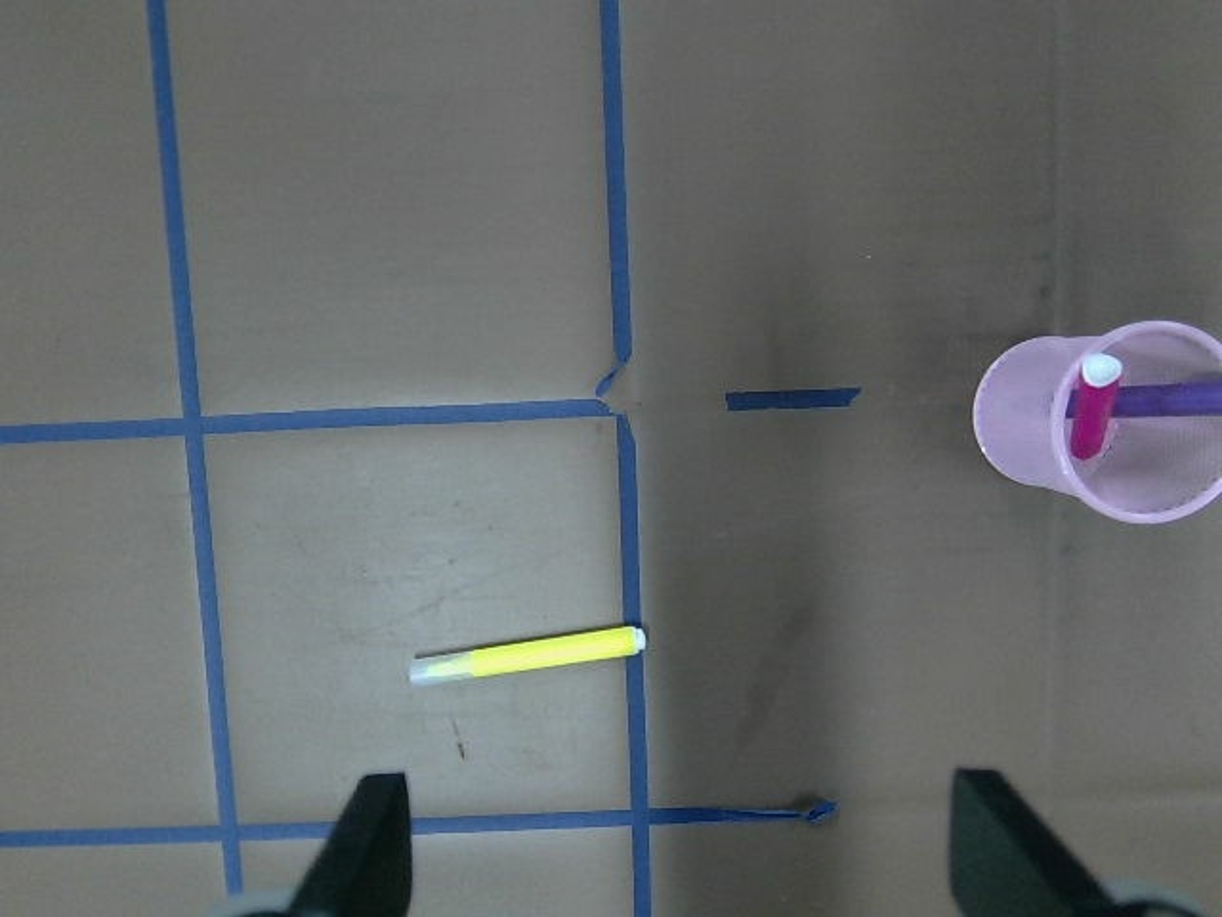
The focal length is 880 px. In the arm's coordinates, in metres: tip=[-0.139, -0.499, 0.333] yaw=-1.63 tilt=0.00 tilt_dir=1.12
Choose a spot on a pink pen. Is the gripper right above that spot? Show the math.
Pink pen: at (1100, 367)
Where the gripper would land: (640, 502)
Gap right in the picture ≈ 0.192 m
Gap up in the picture ≈ 0.072 m
Picture right, in the arm's axes = (cos(yaw), sin(yaw)) = (cos(-1.63), sin(-1.63)) = (-0.059, -0.998)
Picture up, in the arm's axes = (-sin(yaw), cos(yaw)) = (0.998, -0.059)
Move = gap right × picture right + gap up × picture up = 0.192 × (-0.059, -0.998) + 0.072 × (0.998, -0.059) = (0.061, -0.196) m
New position = tip + move = (-0.139, -0.499) + (0.061, -0.196) = (-0.078, -0.695) m
Distance to move = √(0.061² + (-0.196)²) = 0.205 m
Lined up (within 0.02 m)? 0.205 ≥ 0.02, so no
